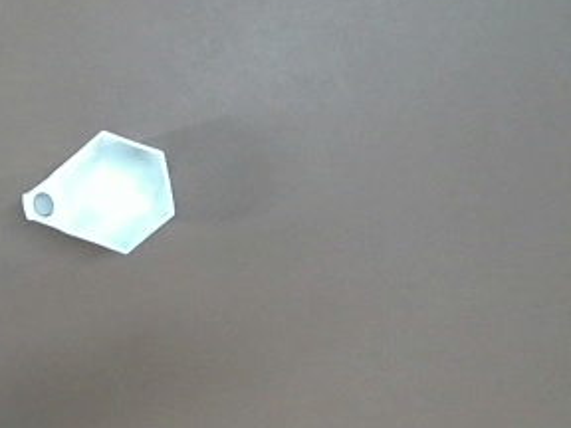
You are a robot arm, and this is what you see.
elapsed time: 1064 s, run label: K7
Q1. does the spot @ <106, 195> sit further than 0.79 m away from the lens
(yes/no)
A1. No.

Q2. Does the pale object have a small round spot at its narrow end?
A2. Yes, there is a round grey spot at its narrow end.

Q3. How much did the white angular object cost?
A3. I can't tell its price from the photo.

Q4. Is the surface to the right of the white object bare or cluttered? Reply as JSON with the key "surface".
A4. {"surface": "bare"}

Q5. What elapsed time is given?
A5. The elapsed time given is 1064 s.

